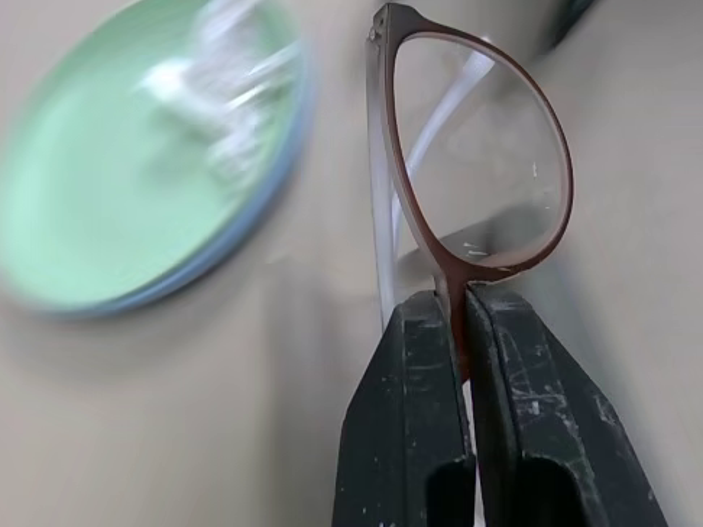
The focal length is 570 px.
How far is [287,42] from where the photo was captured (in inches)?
11.16

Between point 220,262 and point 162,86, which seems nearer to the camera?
point 220,262

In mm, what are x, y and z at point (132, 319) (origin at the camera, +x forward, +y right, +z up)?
(268, -99, -25)

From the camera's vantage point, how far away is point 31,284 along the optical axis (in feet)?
0.937

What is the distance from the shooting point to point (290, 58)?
0.912 feet

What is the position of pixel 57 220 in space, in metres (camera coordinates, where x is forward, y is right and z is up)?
(0.302, -0.150, 0.022)

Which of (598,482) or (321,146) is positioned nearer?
(598,482)

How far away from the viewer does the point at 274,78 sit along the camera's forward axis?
0.280 meters

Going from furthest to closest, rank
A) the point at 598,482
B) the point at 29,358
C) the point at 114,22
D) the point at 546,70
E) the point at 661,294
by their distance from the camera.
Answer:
the point at 114,22, the point at 29,358, the point at 546,70, the point at 661,294, the point at 598,482

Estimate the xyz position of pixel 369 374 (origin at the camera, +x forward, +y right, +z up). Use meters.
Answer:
(0.075, 0.002, -0.014)

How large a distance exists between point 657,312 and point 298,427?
135mm

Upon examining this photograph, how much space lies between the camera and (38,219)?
0.304 m

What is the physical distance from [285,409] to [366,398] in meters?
0.159

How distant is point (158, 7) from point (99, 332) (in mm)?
199

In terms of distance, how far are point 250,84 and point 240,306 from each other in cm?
11.6

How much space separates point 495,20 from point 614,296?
0.442ft

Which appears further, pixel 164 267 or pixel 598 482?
pixel 164 267

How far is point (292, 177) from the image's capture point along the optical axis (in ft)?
0.861

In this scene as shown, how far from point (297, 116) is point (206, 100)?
69 millimetres

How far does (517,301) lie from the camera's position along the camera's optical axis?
8.5 cm

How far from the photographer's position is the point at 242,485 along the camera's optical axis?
21.9 centimetres

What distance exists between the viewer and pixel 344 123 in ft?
0.859

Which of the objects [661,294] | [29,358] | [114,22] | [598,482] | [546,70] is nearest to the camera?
[598,482]
